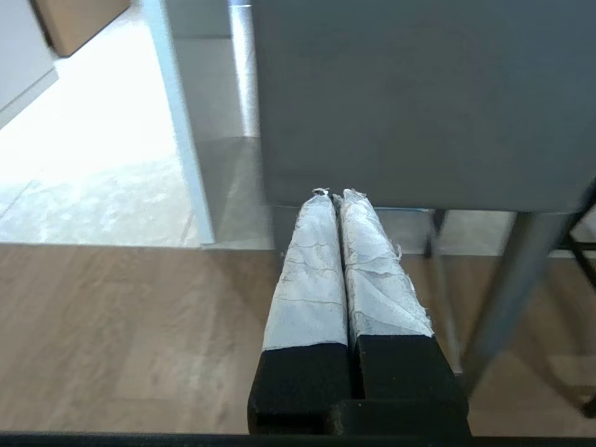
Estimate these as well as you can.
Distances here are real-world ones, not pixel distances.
Please give distance of point (172, 206) from point (560, 395). A rough figure will do. -> about 46 inches
So how far is point (137, 266) from point (13, 160)? A rough figure will do. -> about 32 inches
Estimate how far from the lens point (137, 266) is. A rough figure will do. -> about 45 inches
farther from camera: point (432, 149) than point (560, 395)? True or false? -> false
Need the closer of point (562, 411) and point (13, 160) to the camera. -> point (562, 411)
Let me check the distance from point (562, 411) to point (226, 233). A rough figure will do. -> about 37 inches
How far away does point (226, 233) sit from the point where this was shot? A rough figure will do. -> about 49 inches
From this vantage point, how far off is point (172, 206)? A rough figure will do. -> about 52 inches
